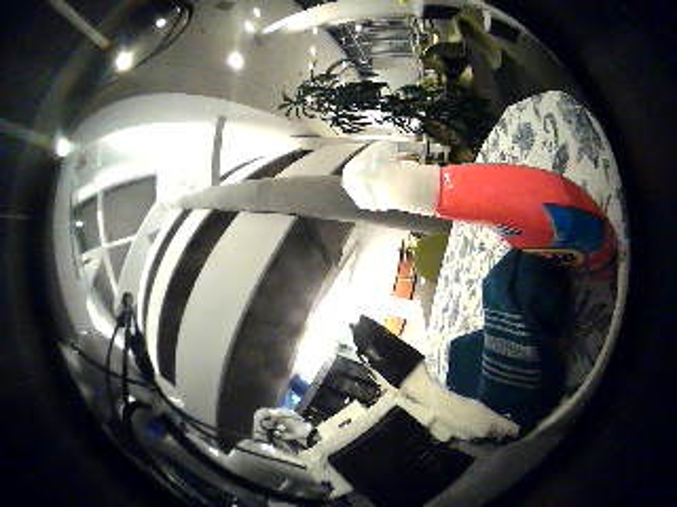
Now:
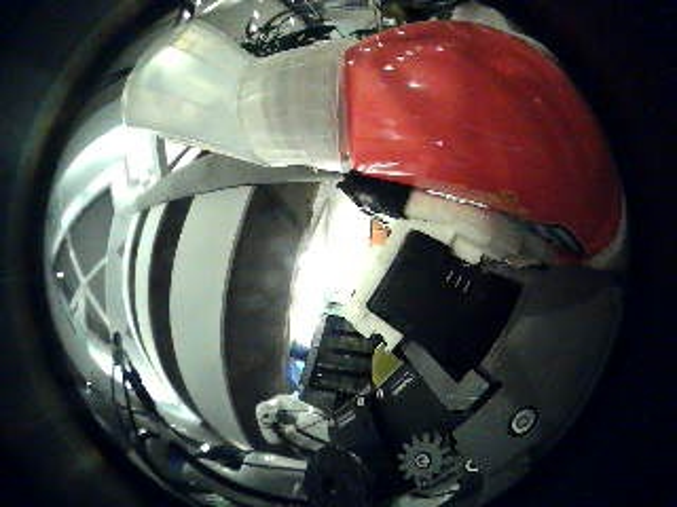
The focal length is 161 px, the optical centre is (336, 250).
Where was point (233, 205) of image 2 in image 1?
[273, 230]
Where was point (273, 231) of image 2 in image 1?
[304, 261]
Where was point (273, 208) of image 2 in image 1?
[308, 241]
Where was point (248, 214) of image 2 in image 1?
[286, 240]
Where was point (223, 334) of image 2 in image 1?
[232, 344]
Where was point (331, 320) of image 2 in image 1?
[339, 362]
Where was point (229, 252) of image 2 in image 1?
[260, 270]
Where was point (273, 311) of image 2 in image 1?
[285, 337]
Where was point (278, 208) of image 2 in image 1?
[312, 241]
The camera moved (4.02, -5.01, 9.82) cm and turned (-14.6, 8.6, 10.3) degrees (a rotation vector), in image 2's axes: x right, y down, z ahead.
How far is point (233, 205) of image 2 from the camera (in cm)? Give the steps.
Same point in image 1: (273, 230)
Lens distortion: too large to triangulate
Depth ≈ 180.4 cm
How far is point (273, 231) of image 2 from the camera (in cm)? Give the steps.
Same point in image 1: (304, 261)
Lens distortion: small
With the camera's turn undone = (304, 261) rotated by (14.6, -8.6, -10.3) degrees = (276, 228)
Shift in x = 276 - 273 = 3 px, too small to triangulate
Depth ≈ 236.0 cm
